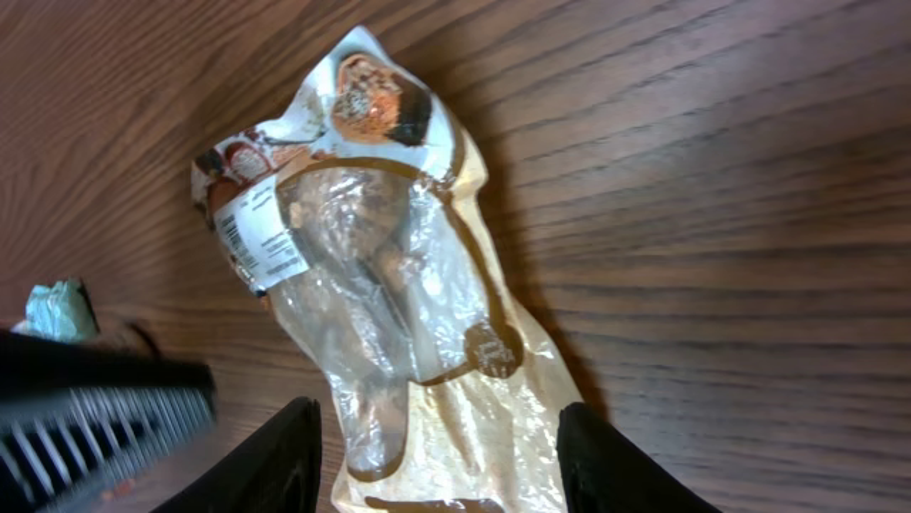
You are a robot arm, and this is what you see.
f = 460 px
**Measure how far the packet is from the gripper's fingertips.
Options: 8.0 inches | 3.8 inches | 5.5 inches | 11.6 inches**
3.8 inches

